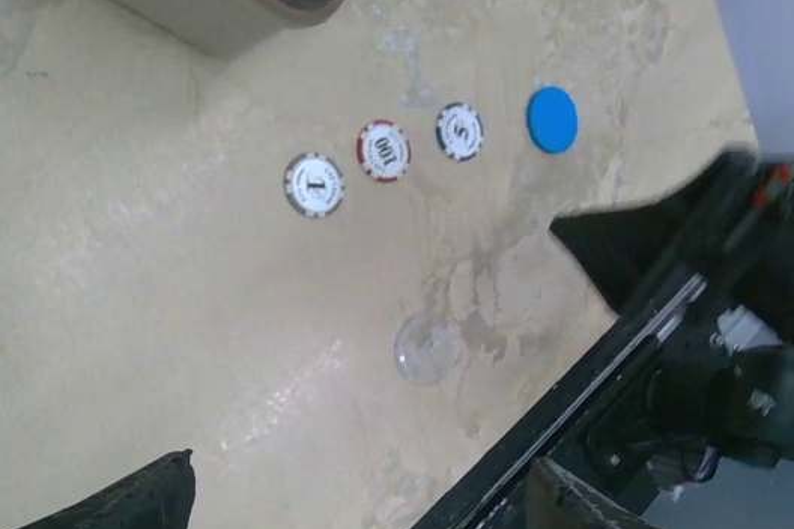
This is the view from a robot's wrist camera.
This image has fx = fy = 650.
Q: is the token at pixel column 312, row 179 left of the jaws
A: yes
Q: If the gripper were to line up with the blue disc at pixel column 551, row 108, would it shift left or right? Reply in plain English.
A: To reach the blue disc at pixel column 551, row 108, the hand has to go right.
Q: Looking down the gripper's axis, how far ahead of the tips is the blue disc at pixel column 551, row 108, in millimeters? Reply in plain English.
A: The remaining forward travel before the fingers are even with the blue disc at pixel column 551, row 108 is 399 mm.
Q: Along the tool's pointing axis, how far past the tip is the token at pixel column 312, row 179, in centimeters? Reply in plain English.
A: The approach-axis offset between the TCP and the token at pixel column 312, row 179 is 27.3 cm.
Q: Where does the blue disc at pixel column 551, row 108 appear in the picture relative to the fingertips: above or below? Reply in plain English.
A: In the picture, the blue disc at pixel column 551, row 108 is above the fingertips.
